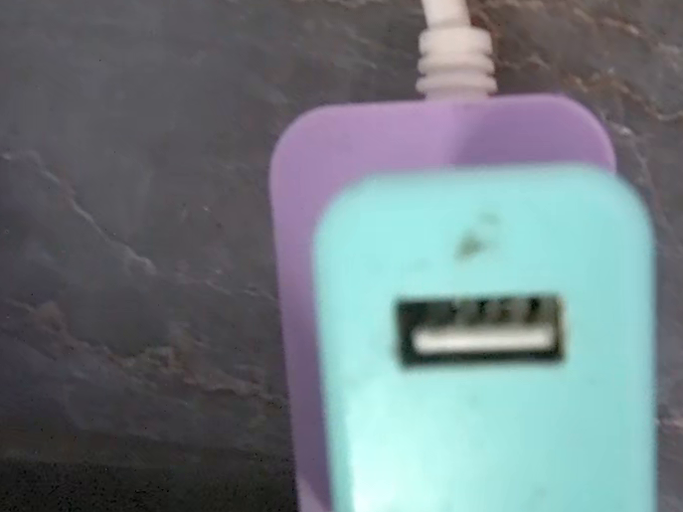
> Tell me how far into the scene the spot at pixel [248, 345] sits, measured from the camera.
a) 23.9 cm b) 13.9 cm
b
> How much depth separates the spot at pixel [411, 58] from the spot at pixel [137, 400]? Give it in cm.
2.2 cm
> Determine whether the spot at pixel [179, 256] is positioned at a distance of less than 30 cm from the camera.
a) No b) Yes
b
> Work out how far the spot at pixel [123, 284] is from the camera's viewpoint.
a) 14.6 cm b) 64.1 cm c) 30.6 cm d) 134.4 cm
a
